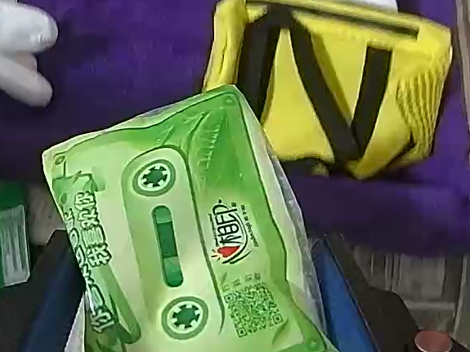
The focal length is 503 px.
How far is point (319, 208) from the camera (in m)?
0.188
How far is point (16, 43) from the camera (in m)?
0.244
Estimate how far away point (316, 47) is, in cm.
20.6
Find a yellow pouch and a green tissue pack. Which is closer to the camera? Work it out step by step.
Yellow pouch: at (334, 83), depth ≈ 20.6 cm
Green tissue pack: at (187, 262), depth ≈ 10.0 cm
Depths: 10.0 < 20.6
Closer: green tissue pack
